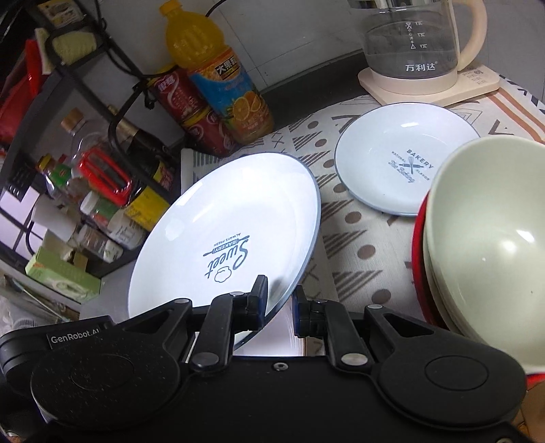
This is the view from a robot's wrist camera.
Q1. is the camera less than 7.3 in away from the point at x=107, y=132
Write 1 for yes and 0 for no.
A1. 0

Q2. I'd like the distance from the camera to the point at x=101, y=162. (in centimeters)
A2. Seen from the camera, the point at x=101, y=162 lies at a depth of 27.0 cm.

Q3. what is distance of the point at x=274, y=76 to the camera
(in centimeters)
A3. From the viewpoint of this photo, the point at x=274, y=76 is 40.7 cm away.

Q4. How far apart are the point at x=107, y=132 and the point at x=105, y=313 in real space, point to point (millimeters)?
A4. The distance from the point at x=107, y=132 to the point at x=105, y=313 is 338 mm.

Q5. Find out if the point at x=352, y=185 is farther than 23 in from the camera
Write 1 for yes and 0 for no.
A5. 0

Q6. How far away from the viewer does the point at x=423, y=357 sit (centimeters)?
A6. Relative to the camera, the point at x=423, y=357 sits at a depth of 5.1 cm.

